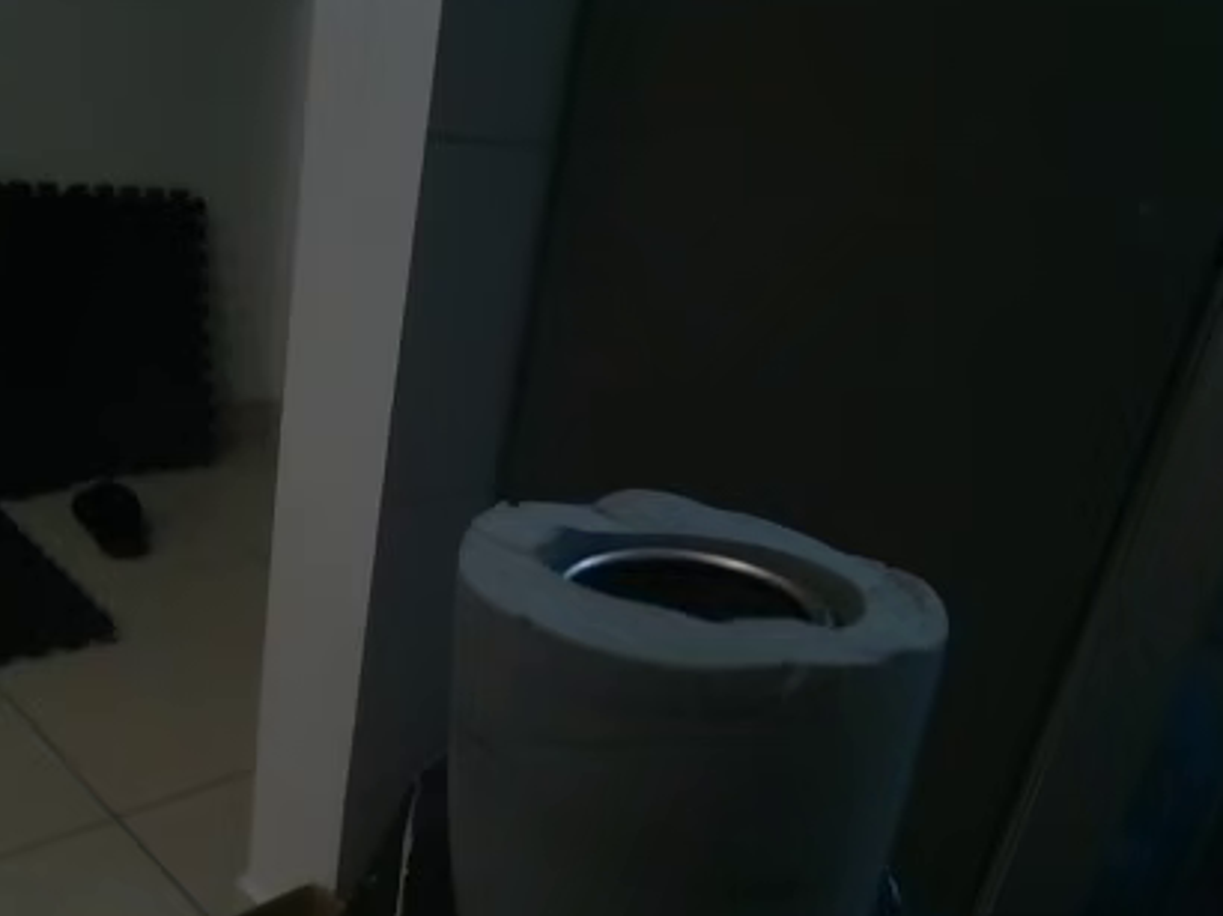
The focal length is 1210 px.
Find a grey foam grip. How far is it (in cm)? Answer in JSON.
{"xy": [678, 786], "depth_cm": 5.9}
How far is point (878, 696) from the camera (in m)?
0.06
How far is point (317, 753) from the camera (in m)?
0.97
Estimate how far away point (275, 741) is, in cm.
100.9
